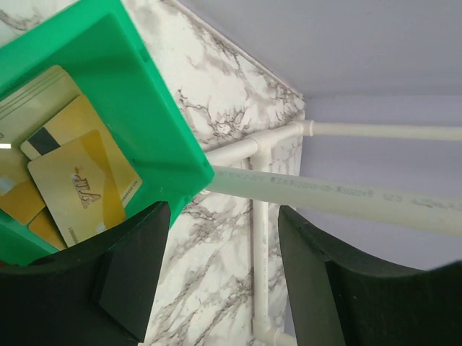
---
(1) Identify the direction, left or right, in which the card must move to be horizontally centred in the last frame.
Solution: Right.
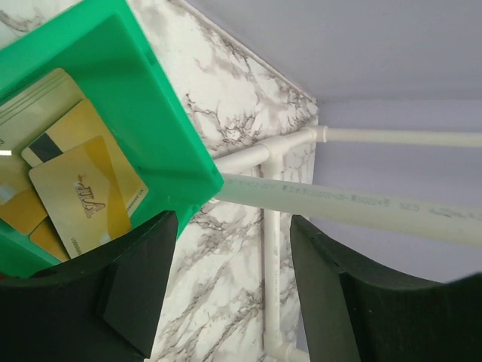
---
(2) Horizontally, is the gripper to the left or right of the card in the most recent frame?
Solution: Right.
